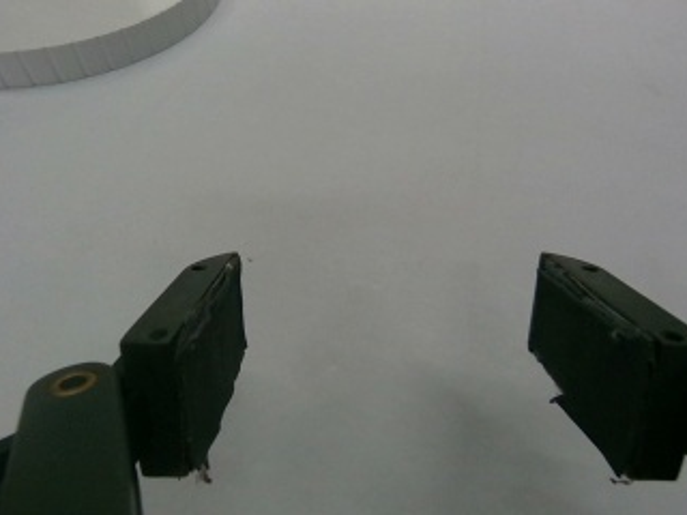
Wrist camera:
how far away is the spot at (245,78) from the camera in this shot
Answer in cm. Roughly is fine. Close to 20 centimetres.
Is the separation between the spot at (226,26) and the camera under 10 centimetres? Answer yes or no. no
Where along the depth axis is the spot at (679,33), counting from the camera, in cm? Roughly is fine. Approximately 24 centimetres.
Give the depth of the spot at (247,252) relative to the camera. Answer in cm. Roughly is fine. 15 centimetres, roughly.
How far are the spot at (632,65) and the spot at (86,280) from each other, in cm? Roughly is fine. That's roughly 25 centimetres.
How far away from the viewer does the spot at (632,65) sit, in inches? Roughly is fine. Its depth is about 9 inches.
